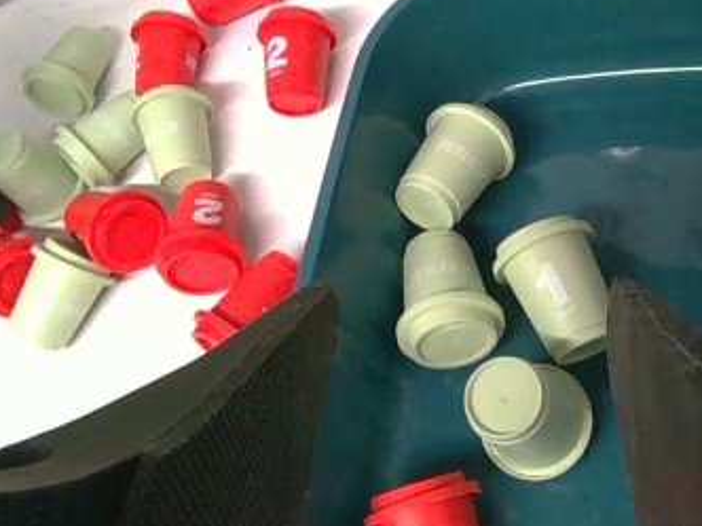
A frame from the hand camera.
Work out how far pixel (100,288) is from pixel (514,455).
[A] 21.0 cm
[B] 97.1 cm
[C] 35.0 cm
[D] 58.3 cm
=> A
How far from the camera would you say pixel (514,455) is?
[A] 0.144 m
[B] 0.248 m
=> B
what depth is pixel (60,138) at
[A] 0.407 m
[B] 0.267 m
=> A
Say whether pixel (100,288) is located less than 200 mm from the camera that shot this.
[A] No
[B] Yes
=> A
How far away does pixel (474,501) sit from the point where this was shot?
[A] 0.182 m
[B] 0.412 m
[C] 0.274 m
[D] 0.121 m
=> C
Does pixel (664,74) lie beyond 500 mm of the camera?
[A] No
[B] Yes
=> A
